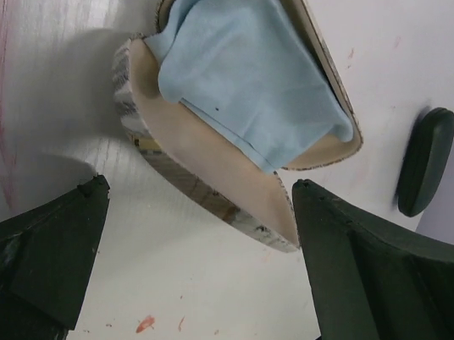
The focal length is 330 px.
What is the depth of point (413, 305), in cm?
6.2
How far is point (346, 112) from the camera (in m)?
0.18
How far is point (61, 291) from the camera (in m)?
0.10
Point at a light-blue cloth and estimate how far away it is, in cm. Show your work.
Position in the image: (235, 61)
Opposite edges: (191, 110), (302, 44)
Span in the image = sqrt((302 - 191)^2 + (110 - 44)^2) = 129 px
True span: about 6.0 cm
Distance from the camera = focal length * true span / span in the image = 330 * 6.0 / 129 = 15.3 cm
